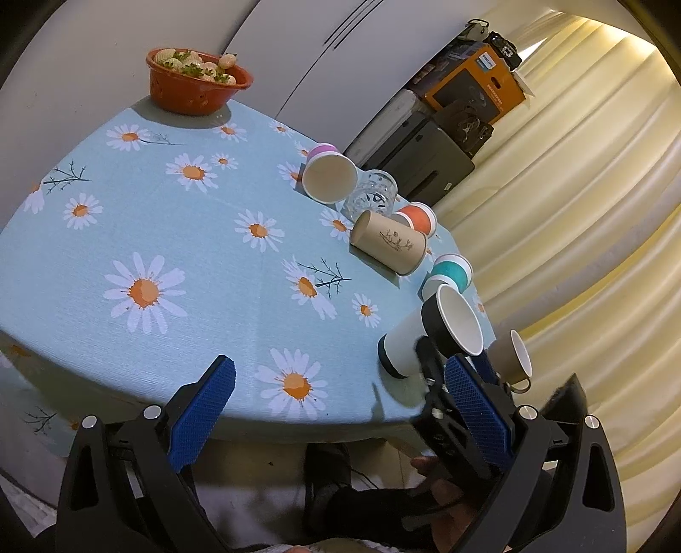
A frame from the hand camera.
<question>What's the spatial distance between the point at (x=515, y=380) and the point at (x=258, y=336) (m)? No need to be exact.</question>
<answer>Roughly 0.45 metres in a straight line.</answer>
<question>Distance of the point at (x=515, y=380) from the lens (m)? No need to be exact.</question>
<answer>Close to 0.38 metres.</answer>
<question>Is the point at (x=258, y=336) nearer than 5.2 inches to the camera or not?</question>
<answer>no</answer>
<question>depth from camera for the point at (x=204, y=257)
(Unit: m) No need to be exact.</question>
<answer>Roughly 0.20 metres from the viewpoint.</answer>
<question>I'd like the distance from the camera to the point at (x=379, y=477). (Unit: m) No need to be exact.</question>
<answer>Around 0.62 metres.</answer>
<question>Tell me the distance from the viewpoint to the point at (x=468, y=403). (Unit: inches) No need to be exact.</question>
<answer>I'd say 3 inches.</answer>
